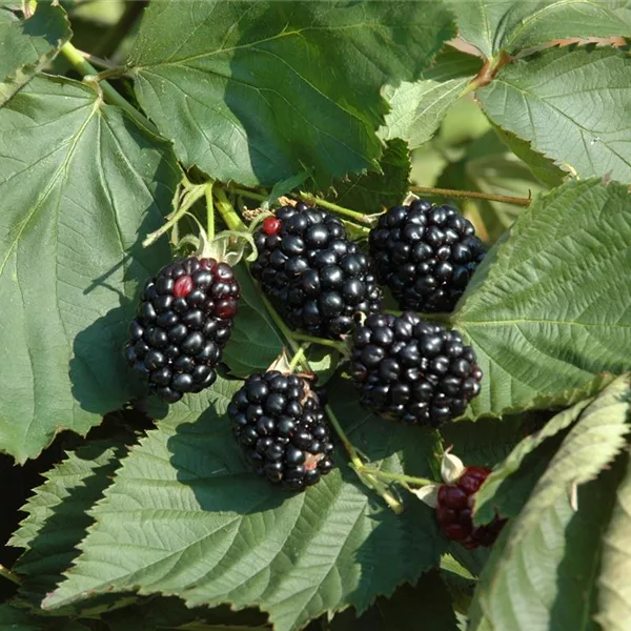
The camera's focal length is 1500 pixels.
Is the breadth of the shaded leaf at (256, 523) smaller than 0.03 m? No.
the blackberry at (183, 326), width Approx. 0.017 m.
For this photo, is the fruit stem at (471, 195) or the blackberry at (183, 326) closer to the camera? The blackberry.
